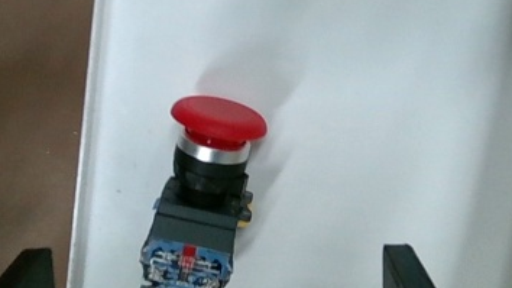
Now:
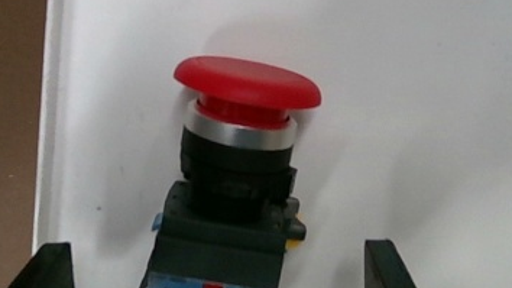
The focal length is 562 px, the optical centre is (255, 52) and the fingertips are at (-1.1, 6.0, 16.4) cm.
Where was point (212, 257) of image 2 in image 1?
[190, 229]
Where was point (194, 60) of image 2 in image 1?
[184, 101]
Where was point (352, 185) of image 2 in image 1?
[290, 185]
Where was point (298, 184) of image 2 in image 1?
[251, 184]
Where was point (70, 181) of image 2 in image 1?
[100, 172]
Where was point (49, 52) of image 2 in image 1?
[90, 87]
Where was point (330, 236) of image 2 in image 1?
[274, 218]
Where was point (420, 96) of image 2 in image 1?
[340, 126]
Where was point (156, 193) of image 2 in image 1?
[157, 183]
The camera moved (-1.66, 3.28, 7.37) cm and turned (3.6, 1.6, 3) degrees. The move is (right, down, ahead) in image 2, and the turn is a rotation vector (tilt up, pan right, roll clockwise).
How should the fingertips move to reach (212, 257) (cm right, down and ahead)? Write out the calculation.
In image 1: (190, 229)
Lens distortion: small
Without the rotation = (190, 229) rotated by (-3.6, -1.6, -3) degrees = (183, 273)
Parallax in x = 183 - 212 = -29 px
Pixels from centre = 183 - 255 = -72 px
Depth = (focal length × move right - pixels from centre × move ahead) / parallax = (562 × (-1.66) - (-72) × 7.37) / (-29) = (-932.92 - (-530.64)) / (-29) = -402.28 / (-29) = 13.9 cm
Right of the camera = (x - centre x) × depth / focal length = (212 - 255) × 13.9 / 562 = -1.1 cm
Down from the camera = (y - centre y) × depth / focal length = (257 - 52) × 13.9 / 562 = 5.1 cm
Offset = (right, down, depth) - fingertips = (-1.1, 5.1, 13.9) - (-1.1, 6.0, 16.4) = (0.0, -0.9, -2.5) cm
Between the fingers? maybe
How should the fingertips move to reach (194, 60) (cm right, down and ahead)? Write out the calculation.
In image 1: (184, 101)
Lens distortion: small
Without the rotation = (184, 101) rotated by (-3.6, -1.6, -3) degrees = (171, 141)
Parallax in y = 141 - 60 = 81 px
Pixels from centre = 141 - 52 = 89 px
Depth = (focal length × move down - pixels from centre × move ahead) / parallax = (562 × 3.28 - 89 × 7.37) / 81 = (1843.36 - 655.93) / 81 = 1187.43 / 81 = 14.7 cm
Right of the camera = (x - centre x) × depth / focal length = (194 - 255) × 14.7 / 562 = -1.6 cm
Down from the camera = (y - centre y) × depth / focal length = (60 - 52) × 14.7 / 562 = 0.2 cm
Offset = (right, down, depth) - fingertips = (-1.6, 0.2, 14.7) - (-1.1, 6.0, 16.4) = (-0.5, -5.8, -1.7) cm
Between the fingers? no
